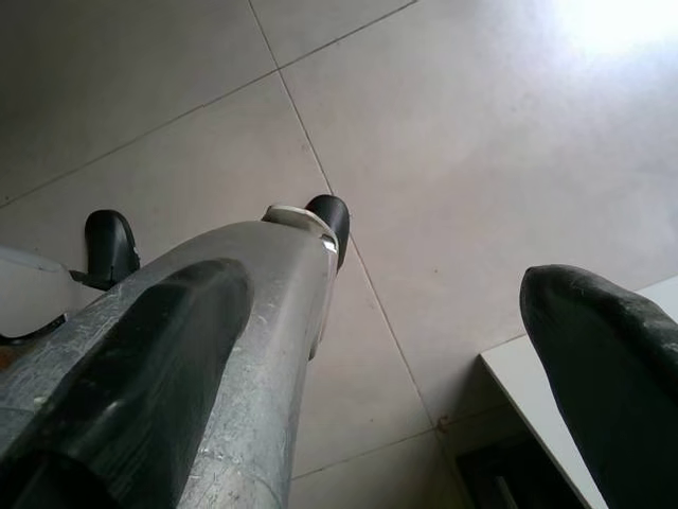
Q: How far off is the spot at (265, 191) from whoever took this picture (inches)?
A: approx. 26 inches
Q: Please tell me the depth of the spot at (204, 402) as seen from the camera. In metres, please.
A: approx. 0.08 metres
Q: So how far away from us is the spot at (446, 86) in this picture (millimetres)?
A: approx. 614 millimetres
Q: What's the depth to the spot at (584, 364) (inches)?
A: approx. 3 inches
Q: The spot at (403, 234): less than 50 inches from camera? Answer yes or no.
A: yes
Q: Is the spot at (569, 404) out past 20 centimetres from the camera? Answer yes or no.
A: no
